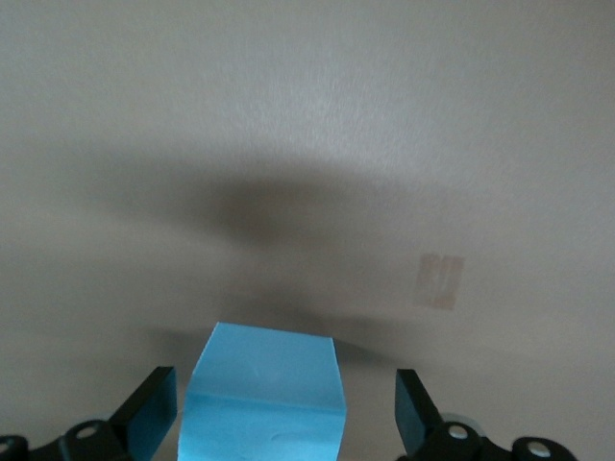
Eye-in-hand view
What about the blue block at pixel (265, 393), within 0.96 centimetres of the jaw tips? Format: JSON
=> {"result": false}
